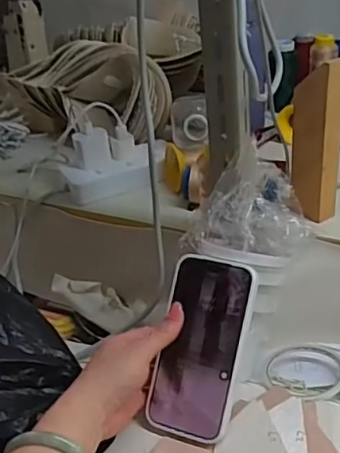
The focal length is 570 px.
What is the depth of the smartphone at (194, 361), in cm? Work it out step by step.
Edge pixels: (223, 259), (181, 438)
Real size parallel to the image plane ~ 17.2 cm
Apparent size = sqrt((223 - 181)**2 + (438 - 259)**2) = 184 px
Depth = focal length * real size / apparent size = 570 * 17.2 / 184 = 53.3 cm
